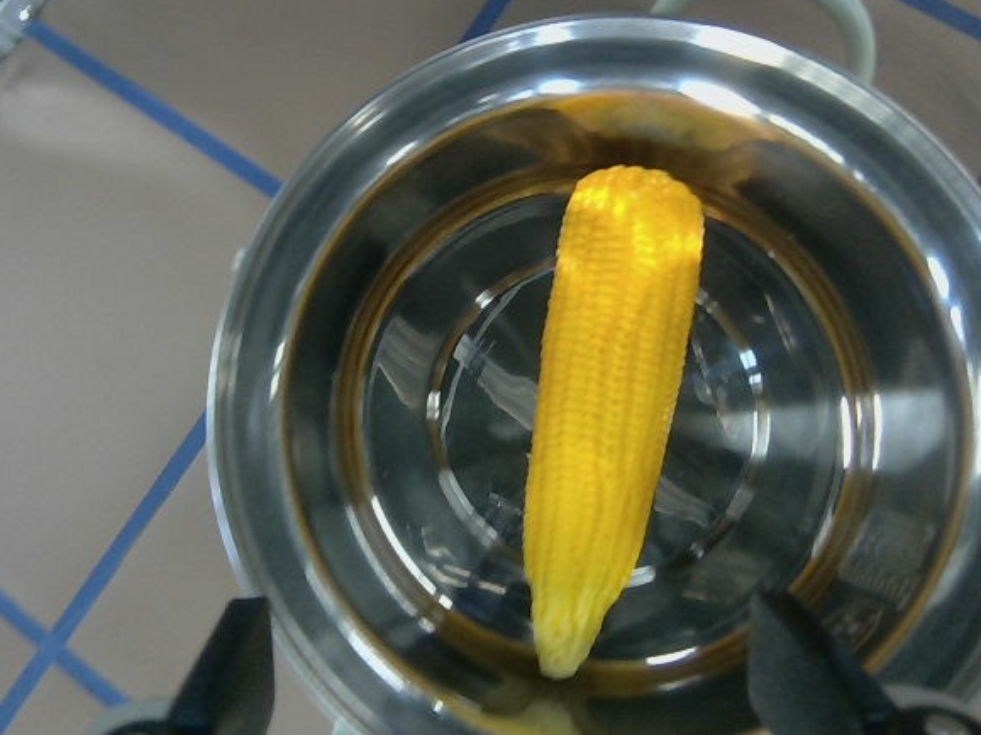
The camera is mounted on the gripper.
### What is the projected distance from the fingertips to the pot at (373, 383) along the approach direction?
14.2cm

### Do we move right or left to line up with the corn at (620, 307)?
right

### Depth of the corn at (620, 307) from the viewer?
26.0cm

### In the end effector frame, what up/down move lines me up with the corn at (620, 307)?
up 5.5cm

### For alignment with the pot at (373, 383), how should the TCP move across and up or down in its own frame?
left 3.9cm / up 2.3cm

